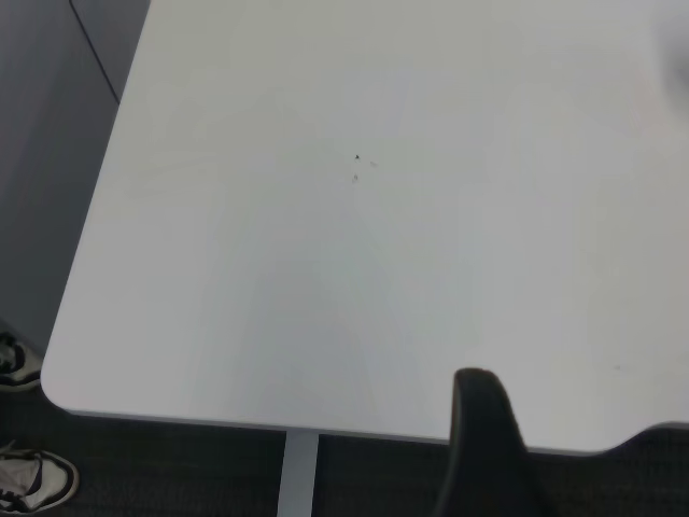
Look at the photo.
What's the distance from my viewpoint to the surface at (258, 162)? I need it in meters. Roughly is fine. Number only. 0.56
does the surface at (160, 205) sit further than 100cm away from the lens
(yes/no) no
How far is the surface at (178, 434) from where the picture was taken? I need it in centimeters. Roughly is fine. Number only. 137
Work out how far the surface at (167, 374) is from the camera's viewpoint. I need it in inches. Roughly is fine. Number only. 19
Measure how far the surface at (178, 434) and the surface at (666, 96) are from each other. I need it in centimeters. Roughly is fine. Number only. 113
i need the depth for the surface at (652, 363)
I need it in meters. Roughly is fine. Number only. 0.47
